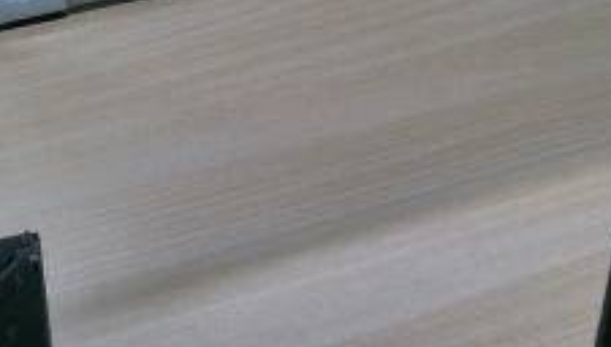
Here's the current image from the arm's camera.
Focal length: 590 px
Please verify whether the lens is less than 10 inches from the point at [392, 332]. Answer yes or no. Yes
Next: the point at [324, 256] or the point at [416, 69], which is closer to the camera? The point at [324, 256]
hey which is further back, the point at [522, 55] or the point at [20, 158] The point at [522, 55]
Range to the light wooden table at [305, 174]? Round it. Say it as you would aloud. Seven inches
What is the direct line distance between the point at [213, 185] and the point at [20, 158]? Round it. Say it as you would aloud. Two inches
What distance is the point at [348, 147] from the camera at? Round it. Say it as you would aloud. Seven inches
